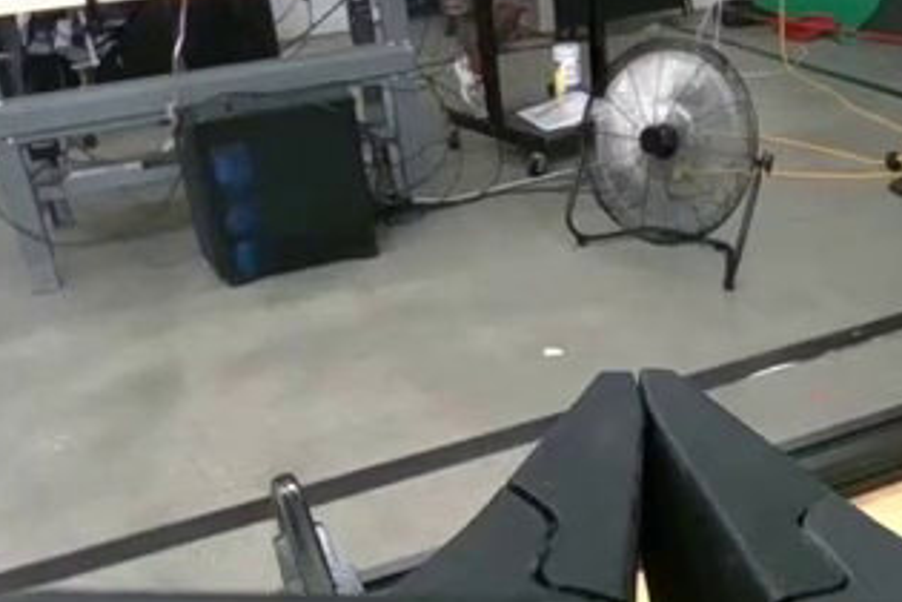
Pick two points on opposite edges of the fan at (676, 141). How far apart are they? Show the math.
Actual size ~ 50.8 cm
Opposite edges: (648, 240), (704, 48)
Size in pixels = sqrt((704 - 648)**2 + (240 - 48)**2) = 200 px
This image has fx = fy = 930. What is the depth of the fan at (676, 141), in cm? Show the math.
Depth = focal length * actual size / size in pixels = 930 * 50.8 / 200 = 236.2 cm
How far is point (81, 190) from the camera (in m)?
2.752
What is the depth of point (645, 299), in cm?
227.8
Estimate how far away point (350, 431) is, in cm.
186.7
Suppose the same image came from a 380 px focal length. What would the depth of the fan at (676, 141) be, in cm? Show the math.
Depth = focal length * actual size / size in pixels = 380 * 50.8 / 200 = 96.5 cm
